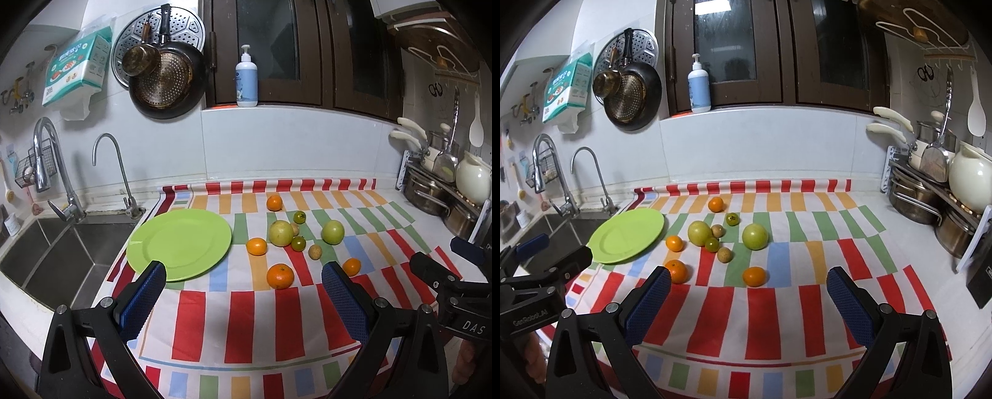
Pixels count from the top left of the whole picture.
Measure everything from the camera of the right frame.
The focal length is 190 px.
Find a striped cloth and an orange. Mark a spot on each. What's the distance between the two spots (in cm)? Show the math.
Striped cloth: at (734, 319), depth: about 23.0 cm
Orange: at (754, 276), depth: about 27.2 cm
Gap across the image: about 5.9 cm
Depth gap = 27.2 - 23.0 = 4.2 cm
Distance = sqrt(gap across the image^2 + depth gap^2) = sqrt(5.9^2 + 4.2^2) = 7.2 cm
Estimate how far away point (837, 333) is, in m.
0.193
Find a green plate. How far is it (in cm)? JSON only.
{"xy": [627, 235], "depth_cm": 40.0}
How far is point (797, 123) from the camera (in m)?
0.474
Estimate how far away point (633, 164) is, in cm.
55.0
